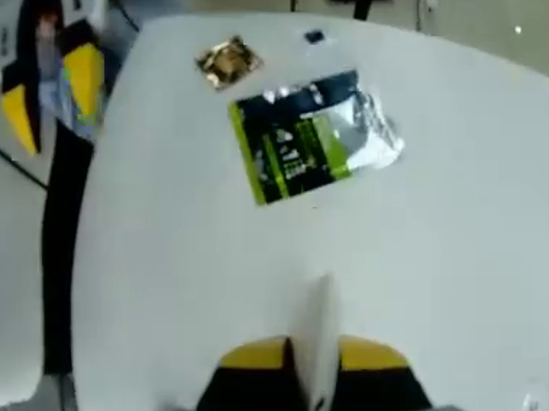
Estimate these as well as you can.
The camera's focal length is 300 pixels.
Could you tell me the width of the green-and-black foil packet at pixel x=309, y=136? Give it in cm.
Best guess: 15.2 cm.
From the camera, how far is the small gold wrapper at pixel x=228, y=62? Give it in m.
Approximately 0.311 m.
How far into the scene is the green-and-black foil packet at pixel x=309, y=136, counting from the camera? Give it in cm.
Around 29.9 cm.
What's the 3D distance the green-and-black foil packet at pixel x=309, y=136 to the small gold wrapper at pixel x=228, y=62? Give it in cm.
Roughly 13.3 cm in a straight line.
